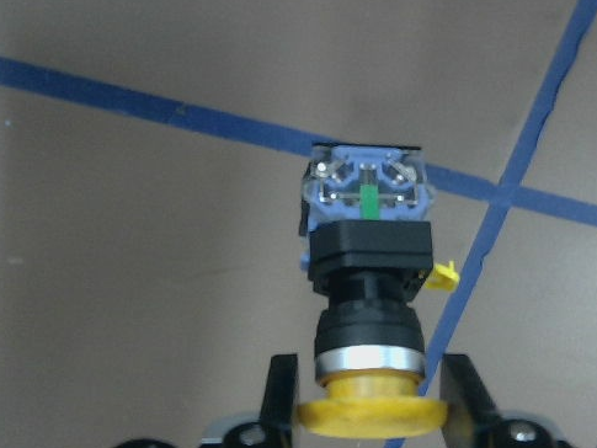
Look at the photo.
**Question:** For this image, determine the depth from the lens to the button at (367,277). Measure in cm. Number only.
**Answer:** 14.8

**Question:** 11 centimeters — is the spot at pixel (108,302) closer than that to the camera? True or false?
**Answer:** False.

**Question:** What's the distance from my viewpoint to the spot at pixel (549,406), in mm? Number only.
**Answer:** 298

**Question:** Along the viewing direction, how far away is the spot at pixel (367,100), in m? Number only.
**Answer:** 0.222

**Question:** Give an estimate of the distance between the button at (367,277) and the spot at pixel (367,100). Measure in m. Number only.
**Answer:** 0.096

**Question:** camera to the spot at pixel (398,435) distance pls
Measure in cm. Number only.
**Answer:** 13.8

